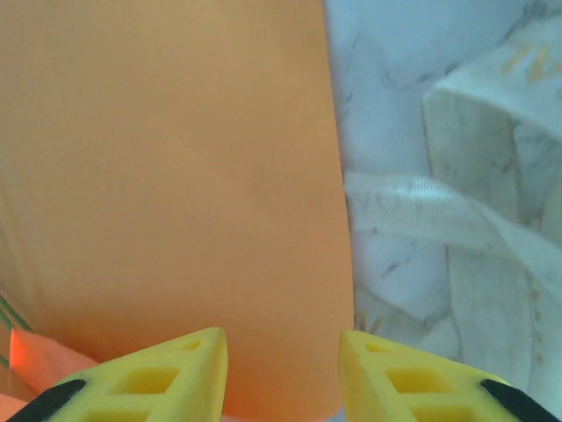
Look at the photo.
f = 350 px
The surface at (24, 55) has a depth from the camera of 209 mm.
The surface at (307, 393) has a depth from the camera of 174 mm.
The surface at (150, 183) has a depth from the camera of 187 mm.
The surface at (71, 15) has a depth from the camera of 180 mm.
The surface at (395, 202) has a depth from the camera of 127 mm.
